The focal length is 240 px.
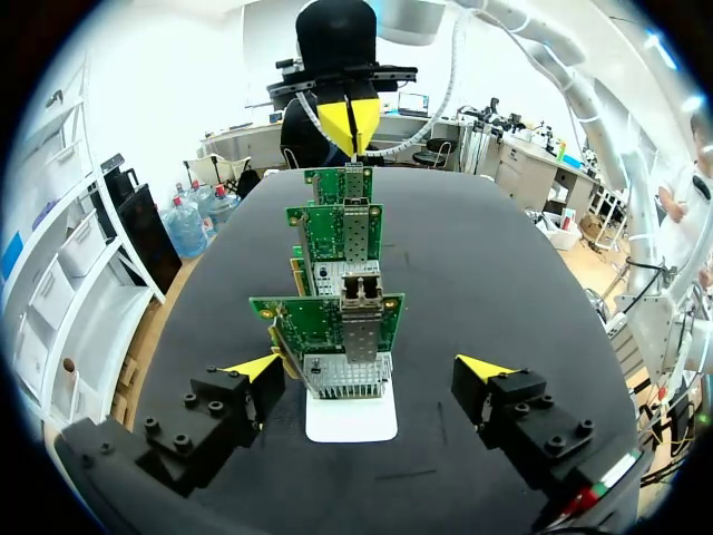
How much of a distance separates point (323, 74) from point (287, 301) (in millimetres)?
186

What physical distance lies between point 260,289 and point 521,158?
6.610ft

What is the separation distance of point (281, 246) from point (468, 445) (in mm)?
367

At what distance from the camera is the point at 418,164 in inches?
97.39

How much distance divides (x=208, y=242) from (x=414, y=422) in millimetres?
1919

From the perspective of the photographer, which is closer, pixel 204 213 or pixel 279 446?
pixel 279 446

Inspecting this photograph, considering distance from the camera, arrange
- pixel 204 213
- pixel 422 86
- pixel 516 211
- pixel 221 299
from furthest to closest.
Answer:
pixel 422 86, pixel 204 213, pixel 516 211, pixel 221 299

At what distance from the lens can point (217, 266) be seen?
1.049 feet

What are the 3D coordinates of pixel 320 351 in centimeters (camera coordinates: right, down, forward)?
(-2.4, 4.0, 11.2)

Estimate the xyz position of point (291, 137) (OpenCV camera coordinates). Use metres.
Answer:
(-0.564, -0.998, 1.462)

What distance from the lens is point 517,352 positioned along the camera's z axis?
0.227m

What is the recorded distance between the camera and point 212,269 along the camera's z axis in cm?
31.6

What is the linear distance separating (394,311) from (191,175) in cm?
244.1

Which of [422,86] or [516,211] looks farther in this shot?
[422,86]

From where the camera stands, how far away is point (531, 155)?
134.0cm

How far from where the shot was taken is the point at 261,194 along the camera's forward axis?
509 millimetres

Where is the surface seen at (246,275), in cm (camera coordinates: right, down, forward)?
(-17.5, 0.5, 30.9)

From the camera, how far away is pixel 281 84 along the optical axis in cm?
15.1

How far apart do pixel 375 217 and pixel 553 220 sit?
237.3cm

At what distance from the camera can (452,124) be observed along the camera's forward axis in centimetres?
202.5

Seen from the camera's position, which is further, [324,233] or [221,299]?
[221,299]

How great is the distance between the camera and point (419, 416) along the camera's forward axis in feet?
0.604

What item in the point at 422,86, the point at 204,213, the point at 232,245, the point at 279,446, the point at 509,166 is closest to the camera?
the point at 279,446
